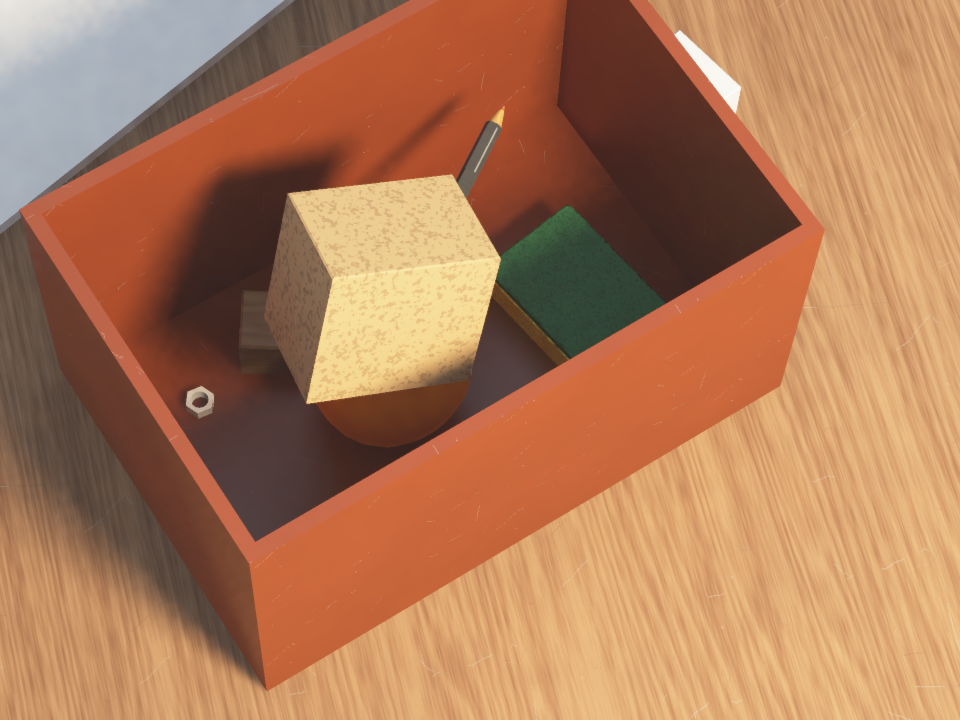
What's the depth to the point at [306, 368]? roughly 1.31m
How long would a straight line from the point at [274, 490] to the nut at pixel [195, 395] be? roughly 0.06m
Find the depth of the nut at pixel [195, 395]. roughly 1.44m
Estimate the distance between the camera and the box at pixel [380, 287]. roughly 1.28m
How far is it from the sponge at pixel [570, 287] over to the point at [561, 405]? roughly 0.16m
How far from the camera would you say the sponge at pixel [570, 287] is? roughly 1.44m
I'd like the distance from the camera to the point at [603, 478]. roughly 1.41m
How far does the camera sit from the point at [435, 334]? roughly 1.32m
